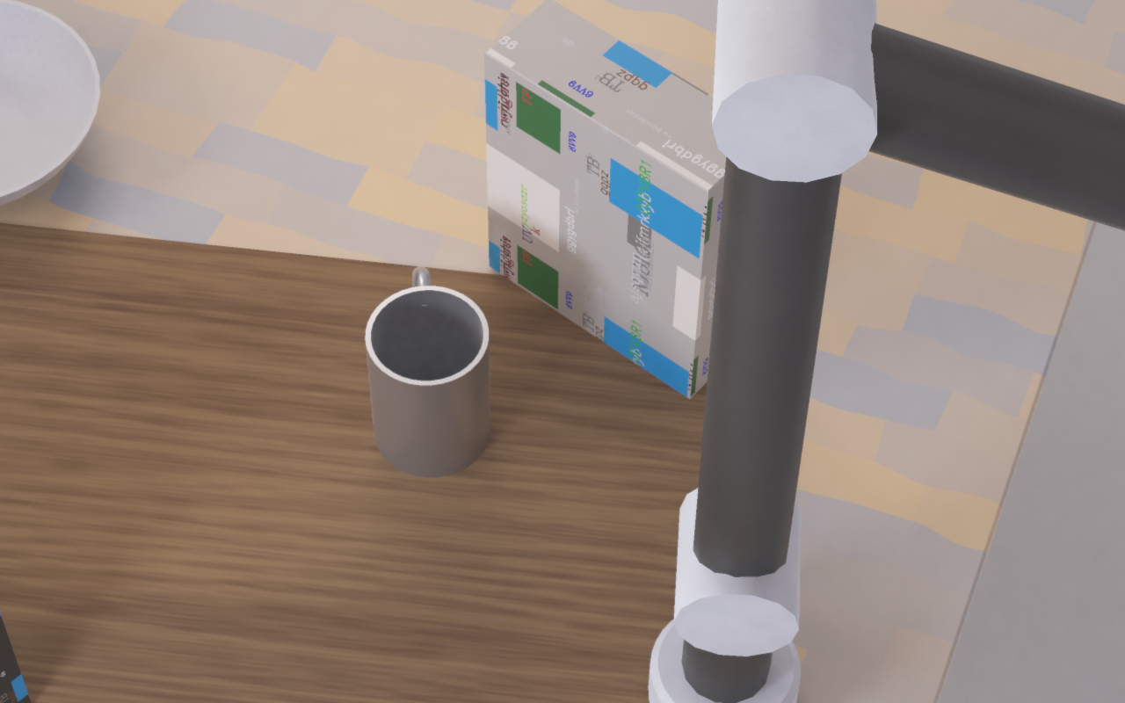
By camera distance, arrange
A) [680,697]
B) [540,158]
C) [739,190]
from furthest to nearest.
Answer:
[540,158]
[680,697]
[739,190]

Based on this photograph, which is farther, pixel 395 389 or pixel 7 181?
pixel 7 181

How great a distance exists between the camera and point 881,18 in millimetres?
1656

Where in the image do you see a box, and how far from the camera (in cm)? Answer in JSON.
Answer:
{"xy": [605, 190], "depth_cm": 138.3}

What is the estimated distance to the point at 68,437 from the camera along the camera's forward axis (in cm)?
145.2

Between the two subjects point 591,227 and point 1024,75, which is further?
point 591,227

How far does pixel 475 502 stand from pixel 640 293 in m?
0.152

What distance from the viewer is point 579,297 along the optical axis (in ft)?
4.852

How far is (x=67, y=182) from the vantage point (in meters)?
1.566

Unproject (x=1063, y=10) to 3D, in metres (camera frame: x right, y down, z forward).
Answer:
(0.333, -0.227, 1.661)

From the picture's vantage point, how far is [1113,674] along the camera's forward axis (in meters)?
2.111

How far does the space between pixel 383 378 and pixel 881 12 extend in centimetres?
48.5

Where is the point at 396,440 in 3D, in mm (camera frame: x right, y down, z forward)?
(-94, 51, 1416)

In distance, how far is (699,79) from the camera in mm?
1622

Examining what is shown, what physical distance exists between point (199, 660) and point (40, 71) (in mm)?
439

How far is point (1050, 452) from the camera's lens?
224.3 centimetres

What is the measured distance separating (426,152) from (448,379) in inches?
10.26

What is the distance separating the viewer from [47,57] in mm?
1595
